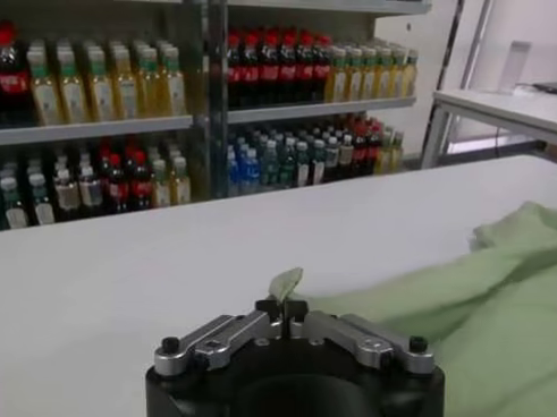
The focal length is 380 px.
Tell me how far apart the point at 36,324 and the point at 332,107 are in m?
1.266

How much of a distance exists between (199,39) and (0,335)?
3.069 feet

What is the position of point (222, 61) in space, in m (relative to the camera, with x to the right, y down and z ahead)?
(-0.161, -0.421, 1.073)

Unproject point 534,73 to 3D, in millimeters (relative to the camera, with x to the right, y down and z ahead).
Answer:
(1891, -999, 2862)

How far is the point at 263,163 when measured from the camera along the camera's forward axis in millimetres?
1403

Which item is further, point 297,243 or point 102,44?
point 102,44

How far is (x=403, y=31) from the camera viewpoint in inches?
65.61

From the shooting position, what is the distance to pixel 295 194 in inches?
23.25

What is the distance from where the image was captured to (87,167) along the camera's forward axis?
1131 mm

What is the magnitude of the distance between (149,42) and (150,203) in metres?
0.516

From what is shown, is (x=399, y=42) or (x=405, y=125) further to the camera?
(x=405, y=125)

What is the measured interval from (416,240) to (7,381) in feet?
1.511

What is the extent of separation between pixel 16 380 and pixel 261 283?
0.749ft

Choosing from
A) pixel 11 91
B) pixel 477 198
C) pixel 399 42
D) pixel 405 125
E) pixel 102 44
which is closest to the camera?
pixel 477 198

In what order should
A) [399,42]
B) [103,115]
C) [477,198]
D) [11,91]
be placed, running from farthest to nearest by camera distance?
[399,42], [103,115], [11,91], [477,198]

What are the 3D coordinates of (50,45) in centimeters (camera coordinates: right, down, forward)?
(-67.7, -48.2, 107.4)

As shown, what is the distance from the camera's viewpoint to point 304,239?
0.480 metres

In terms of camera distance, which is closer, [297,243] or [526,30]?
[297,243]

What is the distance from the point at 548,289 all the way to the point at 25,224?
122.5 centimetres

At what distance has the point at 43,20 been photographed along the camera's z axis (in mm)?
1134

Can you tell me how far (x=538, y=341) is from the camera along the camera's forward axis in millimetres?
349

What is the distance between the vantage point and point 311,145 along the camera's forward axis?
151.2 centimetres

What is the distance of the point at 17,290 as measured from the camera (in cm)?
35.7
